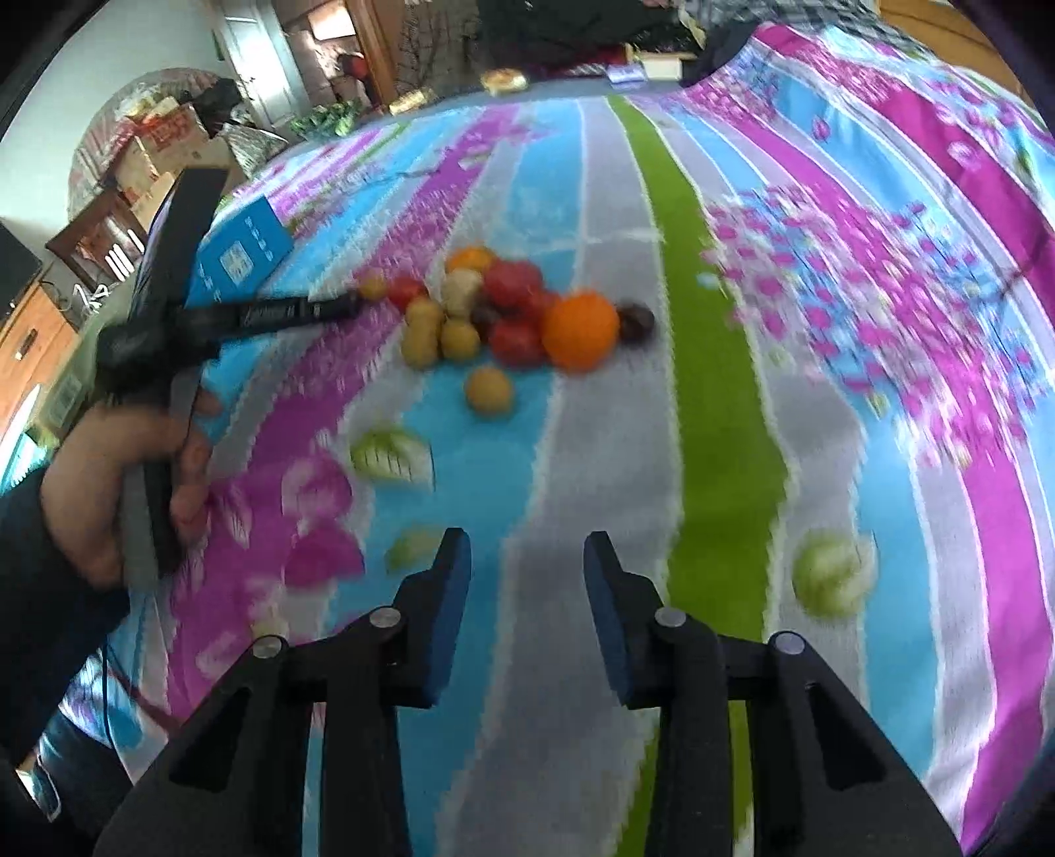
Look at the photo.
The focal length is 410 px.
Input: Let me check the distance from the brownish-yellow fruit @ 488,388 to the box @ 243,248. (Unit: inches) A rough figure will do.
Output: 13 in
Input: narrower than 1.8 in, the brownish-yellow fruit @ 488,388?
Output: Yes
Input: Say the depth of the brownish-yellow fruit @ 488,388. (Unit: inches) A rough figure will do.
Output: 8 in
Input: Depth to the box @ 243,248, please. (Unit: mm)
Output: 306 mm
